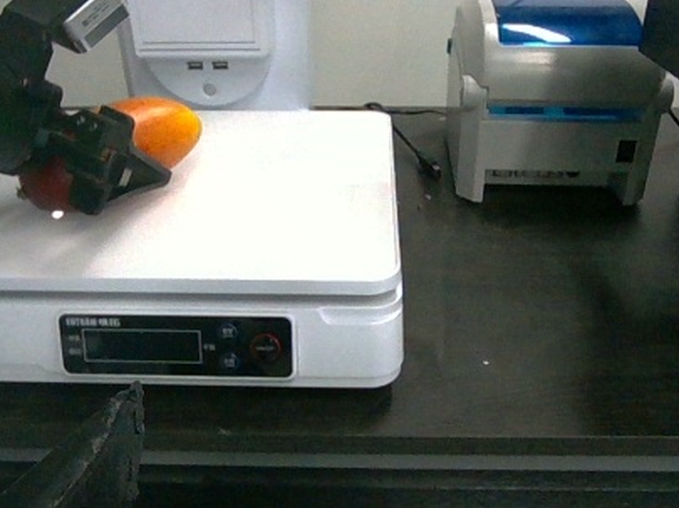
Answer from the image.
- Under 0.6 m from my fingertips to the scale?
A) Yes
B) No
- A) Yes
